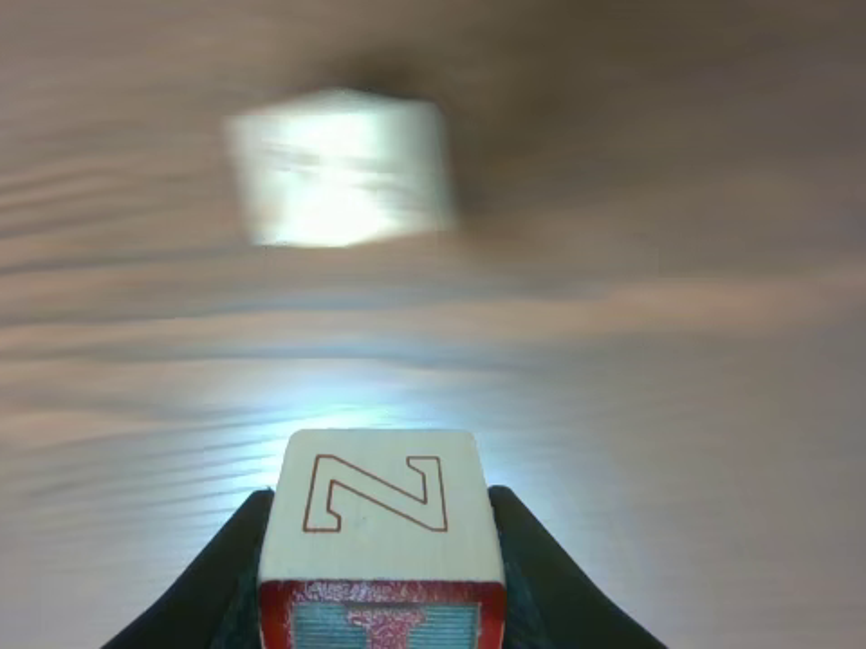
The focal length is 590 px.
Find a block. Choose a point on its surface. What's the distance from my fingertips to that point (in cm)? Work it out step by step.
Where the fingertips would meet: at (370, 536), depth ~ 9.5 cm
Block: at (383, 575), depth ~ 7.1 cm
Ahead = object depth - fingertip depth = 7.1 - 9.5 = -2.4 cm
Right of the fingertips ~ 0.2 cm
Down from the fingertips ~ -0.4 cm
Distance = sqrt(ahead**2 + right**2 + down**2) = sqrt((-2.4)**2 + 0.2**2 + (-0.4)**2) = 2.4 cm
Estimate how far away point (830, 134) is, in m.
0.148
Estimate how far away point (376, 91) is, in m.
0.166
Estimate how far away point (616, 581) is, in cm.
18.0
